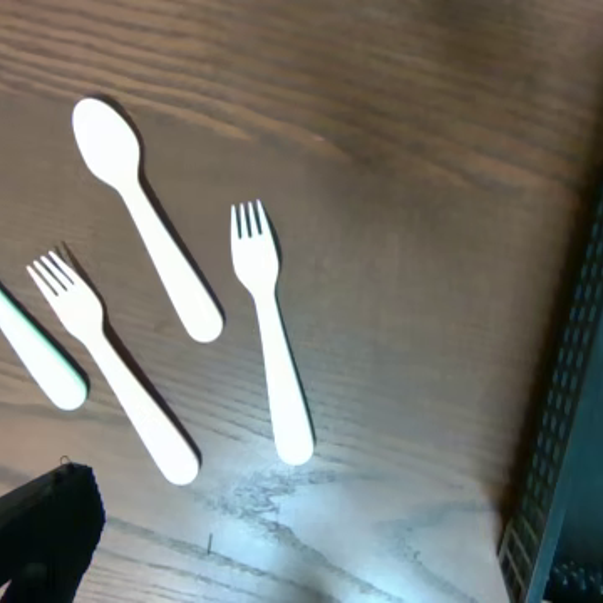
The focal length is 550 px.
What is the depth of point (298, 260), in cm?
33.1
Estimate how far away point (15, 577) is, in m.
0.077
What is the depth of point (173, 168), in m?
0.332
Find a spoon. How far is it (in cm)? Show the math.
Pixel: (146, 235)
Endpoints: (87, 98), (208, 341)
Apparent size = √((208 − 87)² + (341 − 98)²) = 271 px
True size ≈ 16.3 cm
Distance from the camera = focal length × true size / apparent size = 550 × 16.3 / 271 = 33.1 cm
